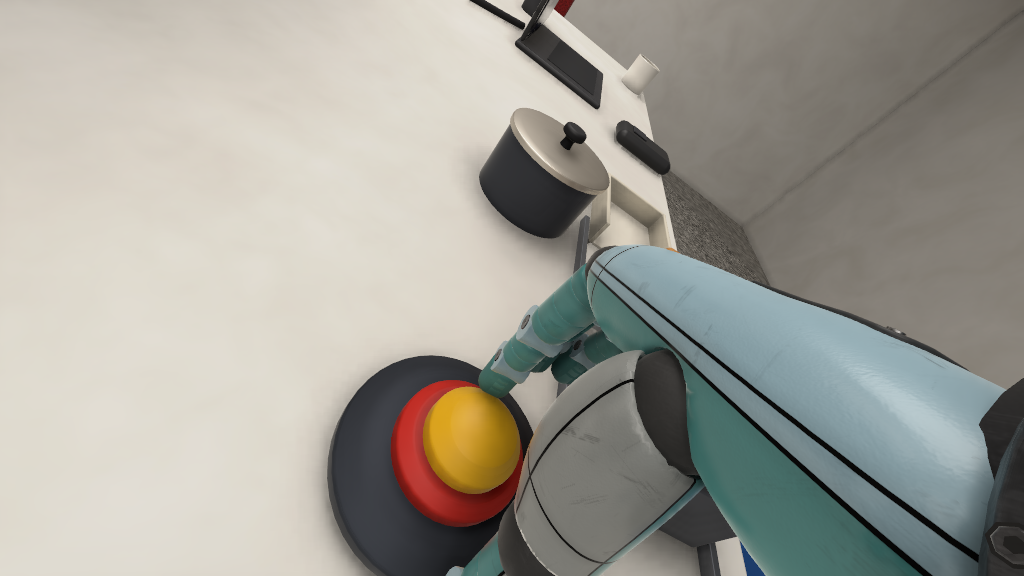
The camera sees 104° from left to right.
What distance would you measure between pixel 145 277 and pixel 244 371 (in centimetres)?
7.0

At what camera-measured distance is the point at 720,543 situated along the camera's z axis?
311 mm

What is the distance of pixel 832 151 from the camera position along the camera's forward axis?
379.3 cm

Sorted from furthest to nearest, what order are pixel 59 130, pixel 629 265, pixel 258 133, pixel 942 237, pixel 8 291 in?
pixel 942 237 > pixel 258 133 > pixel 59 130 > pixel 8 291 > pixel 629 265

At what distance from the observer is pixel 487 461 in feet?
0.620

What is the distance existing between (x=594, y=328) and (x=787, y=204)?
180.49 inches

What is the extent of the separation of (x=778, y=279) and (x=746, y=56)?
194.2cm

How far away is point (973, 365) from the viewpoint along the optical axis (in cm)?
212.7

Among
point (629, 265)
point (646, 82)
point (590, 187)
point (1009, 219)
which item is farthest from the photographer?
point (1009, 219)

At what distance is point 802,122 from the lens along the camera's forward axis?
3.696m

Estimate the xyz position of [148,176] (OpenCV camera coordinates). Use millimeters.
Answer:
(-214, -66, 239)

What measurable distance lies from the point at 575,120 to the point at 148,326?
739 millimetres

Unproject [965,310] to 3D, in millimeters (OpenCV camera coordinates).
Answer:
(2556, 127, 2286)

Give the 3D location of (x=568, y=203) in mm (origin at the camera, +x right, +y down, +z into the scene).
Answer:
(57, -85, 410)

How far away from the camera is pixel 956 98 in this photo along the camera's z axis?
3054 mm

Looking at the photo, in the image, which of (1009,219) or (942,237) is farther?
(942,237)

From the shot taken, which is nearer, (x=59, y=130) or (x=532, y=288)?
(x=59, y=130)

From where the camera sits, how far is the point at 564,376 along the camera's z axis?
0.783ft

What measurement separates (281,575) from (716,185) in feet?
15.554

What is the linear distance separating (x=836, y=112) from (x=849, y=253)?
1408 millimetres

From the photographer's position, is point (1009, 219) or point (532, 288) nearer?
point (532, 288)

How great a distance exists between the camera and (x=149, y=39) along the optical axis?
12.01 inches

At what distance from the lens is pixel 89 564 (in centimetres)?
14.1
